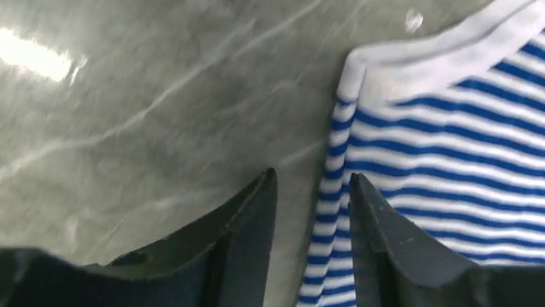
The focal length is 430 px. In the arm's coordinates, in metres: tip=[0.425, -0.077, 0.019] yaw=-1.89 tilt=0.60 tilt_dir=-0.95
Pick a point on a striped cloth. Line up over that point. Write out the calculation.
Striped cloth: at (525, 143)
Going straight down, the gripper lands at: (304, 171)
Offset right in the image ~ 0.100 m
Offset up in the image ~ -0.003 m
Image right, in the arm's axes = (cos(yaw), sin(yaw)) = (cos(-1.89), sin(-1.89)) = (-0.314, -0.949)
Image up, in the arm's axes = (-sin(yaw), cos(yaw)) = (0.949, -0.314)
Move = offset right * image right + offset up * image up = 0.100 * (-0.314, -0.949) + (-0.003) * (0.949, -0.314) = (-0.034, -0.094) m
Goal = tip + move = (0.425, -0.077) + (-0.034, -0.094) = (0.391, -0.171) m
Length of the move = sqrt((-0.034)**2 + (-0.094)**2) = 0.100 m
Already lined up (within 0.02 m)? 0.100 >= 0.02, so no
